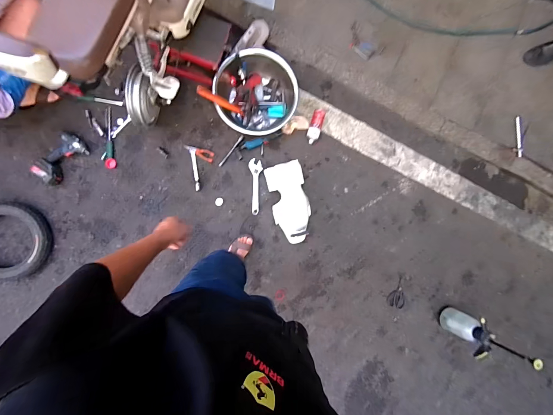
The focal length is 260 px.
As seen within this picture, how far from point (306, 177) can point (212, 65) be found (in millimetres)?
708

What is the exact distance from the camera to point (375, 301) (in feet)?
4.773

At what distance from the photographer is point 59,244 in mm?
1220

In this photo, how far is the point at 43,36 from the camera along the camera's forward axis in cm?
65.1

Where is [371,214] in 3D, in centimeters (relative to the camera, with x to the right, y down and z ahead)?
(53.7, 3.7, 146.3)

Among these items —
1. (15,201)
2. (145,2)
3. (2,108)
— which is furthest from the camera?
(15,201)

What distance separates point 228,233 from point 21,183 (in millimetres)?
966

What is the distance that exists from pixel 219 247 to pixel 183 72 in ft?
2.788

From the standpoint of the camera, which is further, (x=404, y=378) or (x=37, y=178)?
(x=404, y=378)

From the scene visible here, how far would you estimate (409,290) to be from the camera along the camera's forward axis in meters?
1.488

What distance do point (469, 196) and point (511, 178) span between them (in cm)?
28.2

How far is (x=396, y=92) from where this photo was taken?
4.860ft

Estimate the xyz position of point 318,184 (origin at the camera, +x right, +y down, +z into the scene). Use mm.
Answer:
(230, -124, 1415)

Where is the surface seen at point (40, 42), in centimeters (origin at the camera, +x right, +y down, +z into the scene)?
(-59.2, -41.5, 64.9)

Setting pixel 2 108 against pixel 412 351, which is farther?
pixel 412 351

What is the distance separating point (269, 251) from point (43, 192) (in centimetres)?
109.9

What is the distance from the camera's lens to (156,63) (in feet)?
3.478

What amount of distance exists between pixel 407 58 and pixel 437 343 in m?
1.632

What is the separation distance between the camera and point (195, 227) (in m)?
1.311

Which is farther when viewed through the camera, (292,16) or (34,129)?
(292,16)

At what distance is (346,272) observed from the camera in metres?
1.439

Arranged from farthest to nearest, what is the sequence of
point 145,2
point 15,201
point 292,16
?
point 292,16 → point 15,201 → point 145,2

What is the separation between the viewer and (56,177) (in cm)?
119.6
